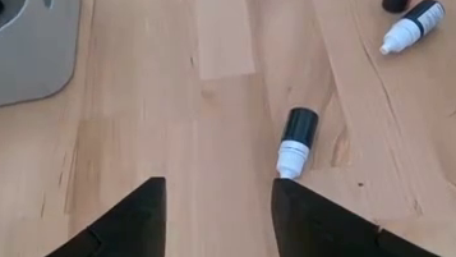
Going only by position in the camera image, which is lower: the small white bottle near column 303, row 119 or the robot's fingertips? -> The robot's fingertips are lower in the camera image.
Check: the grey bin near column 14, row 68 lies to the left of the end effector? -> Yep
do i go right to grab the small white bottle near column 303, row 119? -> Yep
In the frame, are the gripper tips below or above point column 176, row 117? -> The gripper tips appear below point column 176, row 117 in the frame.
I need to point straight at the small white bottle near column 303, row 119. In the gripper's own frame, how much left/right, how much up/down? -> The sideways and vertical offset from the gripper's axis to the small white bottle near column 303, row 119 is 6.3 centimetres to the right and 2.7 centimetres down.
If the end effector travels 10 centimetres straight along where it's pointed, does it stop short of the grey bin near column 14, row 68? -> Yep
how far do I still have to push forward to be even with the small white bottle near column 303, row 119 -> The gripper's remaining advance to be level with the small white bottle near column 303, row 119 is 14.5 centimetres.
